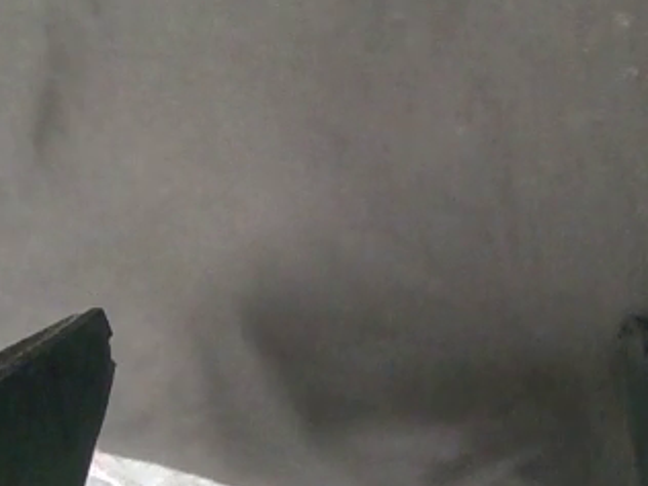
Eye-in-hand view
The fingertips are 21 millimetres off the table.
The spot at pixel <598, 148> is 0 millimetres above the table.
